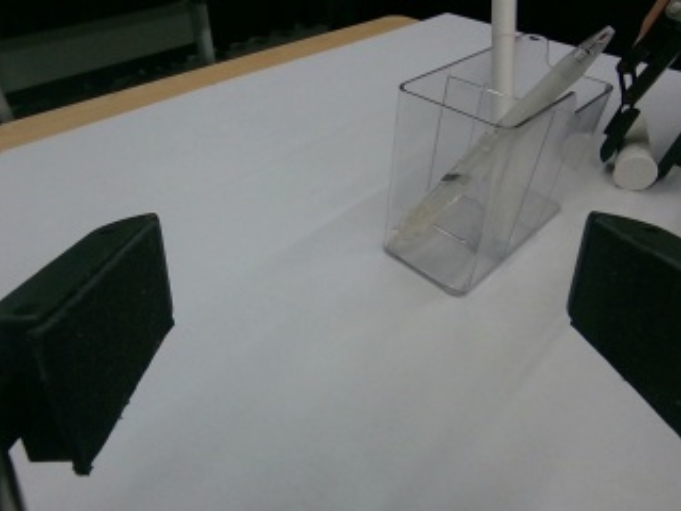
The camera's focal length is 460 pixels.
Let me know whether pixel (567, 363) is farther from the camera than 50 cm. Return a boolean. False
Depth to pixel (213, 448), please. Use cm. 19.2 cm or so.
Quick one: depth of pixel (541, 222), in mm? Approximately 299 mm.
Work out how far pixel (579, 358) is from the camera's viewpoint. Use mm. I'd estimate 228 mm.
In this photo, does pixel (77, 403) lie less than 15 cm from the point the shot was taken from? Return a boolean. True
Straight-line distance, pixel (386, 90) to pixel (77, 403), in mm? Close to 457 mm.
